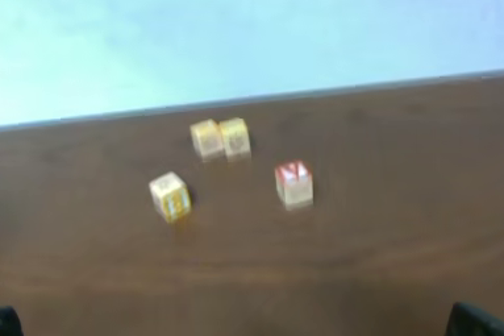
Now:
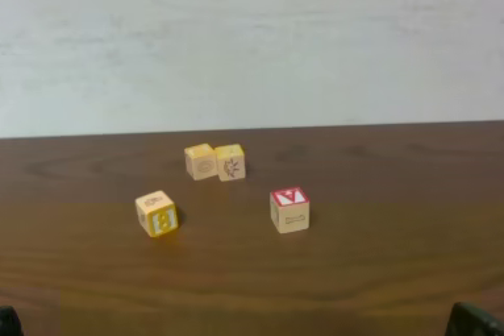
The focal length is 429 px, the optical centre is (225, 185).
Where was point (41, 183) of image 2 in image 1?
[58, 170]
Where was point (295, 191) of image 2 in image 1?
[298, 165]
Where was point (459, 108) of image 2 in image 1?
[458, 62]
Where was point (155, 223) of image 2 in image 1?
[170, 205]
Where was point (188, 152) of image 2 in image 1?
[194, 129]
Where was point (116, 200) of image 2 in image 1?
[130, 184]
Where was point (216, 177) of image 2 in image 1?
[223, 152]
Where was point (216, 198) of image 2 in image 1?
[225, 174]
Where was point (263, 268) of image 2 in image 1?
[273, 241]
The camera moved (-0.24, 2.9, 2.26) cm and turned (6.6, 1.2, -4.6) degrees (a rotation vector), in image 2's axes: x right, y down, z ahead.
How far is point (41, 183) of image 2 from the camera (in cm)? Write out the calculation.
Same point in image 1: (58, 170)
Lens distortion: small
Without the rotation = (58, 170) rotated by (-6.6, -1.2, 4.6) degrees = (47, 206)
Disparity in y = 206 - 183 = 23 px
Pixels from centre = 206 - 185 = 21 px
Depth = (focal length * move down - pixels from centre * move ahead) / disparity = (429 * 2.9 - 21 * 2.26) / 23 = (1244.1 - 47.46) / 23 = 1196.64 / 23 = 52.0 cm
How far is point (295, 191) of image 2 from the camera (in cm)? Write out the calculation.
Same point in image 1: (298, 165)
Lens distortion: small
Without the rotation = (298, 165) rotated by (-6.6, -1.2, 4.6) degrees = (288, 220)
Disparity in y = 220 - 191 = 29 px
Pixels from centre = 220 - 185 = 35 px
Depth = (focal length * move down - pixels from centre * move ahead) / disparity = (429 * 2.9 - 35 * 2.26) / 29 = (1244.1 - 79.1) / 29 = 1165 / 29 = 40.2 cm
